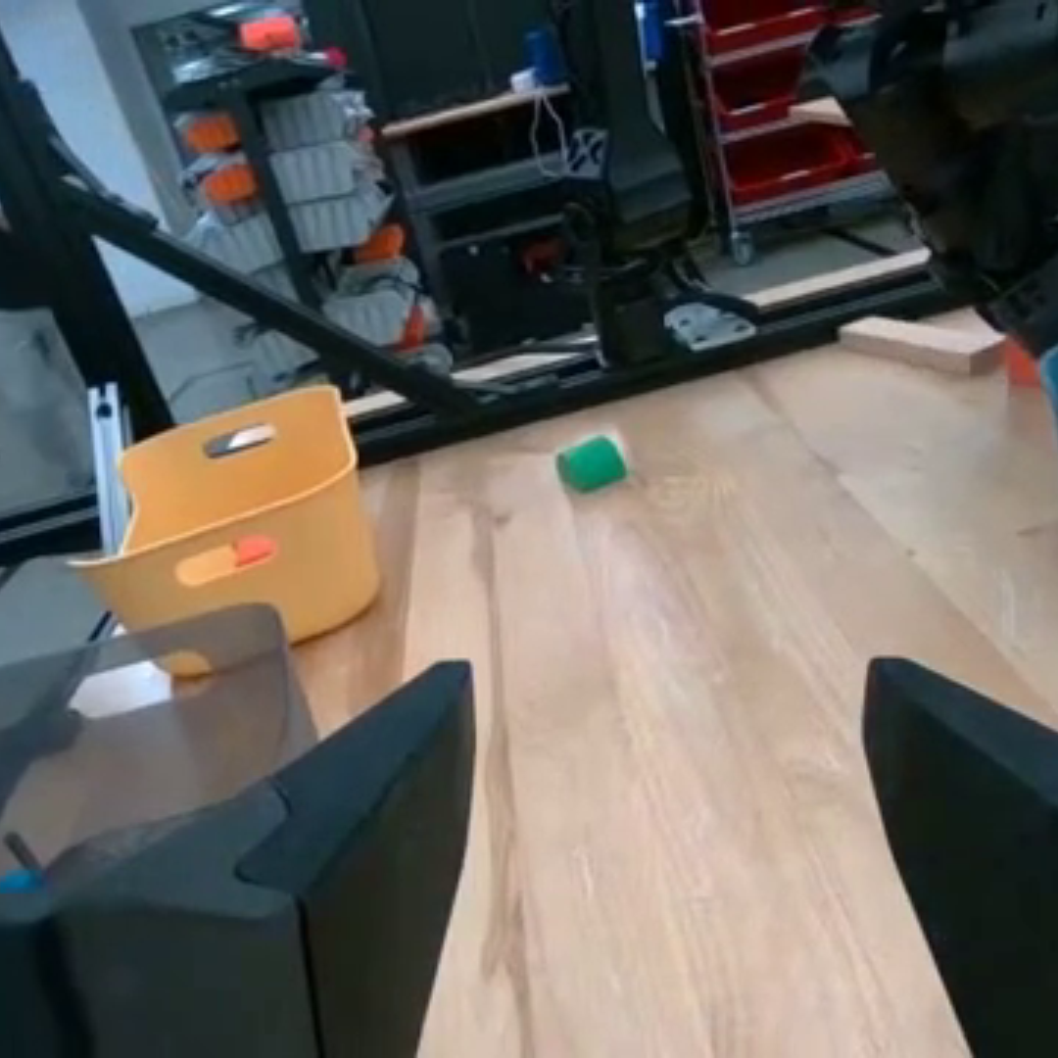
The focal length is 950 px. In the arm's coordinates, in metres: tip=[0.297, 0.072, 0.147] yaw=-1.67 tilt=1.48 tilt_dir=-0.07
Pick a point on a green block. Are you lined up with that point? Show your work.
Green block: at (592, 465)
Where the gripper would land if lowered straight down: below the picture
Error right in the picture ≈ -0.042 m
Error up in the picture ≈ 0.425 m
Picture right, in the arm's axes = (cos(yaw), sin(yaw)) = (cos(-1.67), sin(-1.67)) = (-0.099, -0.995)
Picture up, in the arm's axes = (-sin(yaw), cos(yaw)) = (0.995, -0.099)
Move = error right * picture right + error up * picture up = -0.042 * (-0.099, -0.995) + 0.425 * (0.995, -0.099) = (0.427, 0.000) m
New position = tip + move = (0.297, 0.072) + (0.427, 0.000) = (0.724, 0.072) m
Length of the move = sqrt(0.427^2 + 0.000^2) = 0.427 m
Lined up (within 0.02 m)? 0.427 >= 0.02, so no
